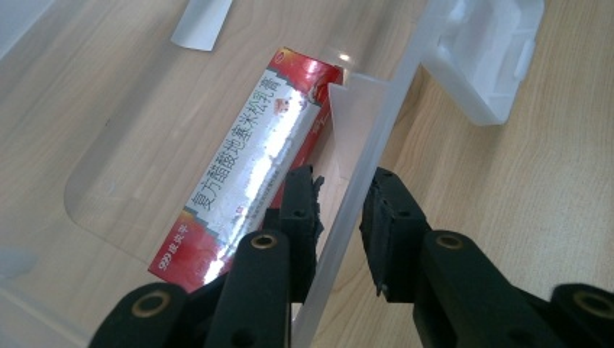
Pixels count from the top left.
### how far behind point [449, 251], depth-wise, is point [219, 224]? Measure in centimeters.
approximately 9.5 cm

### Where along the depth axis is point [31, 177], counting from the camera? Measure in centimeters.
approximately 20.8 cm

### distance camera point [448, 44]
Measure in centimeters.
approximately 9.5 cm

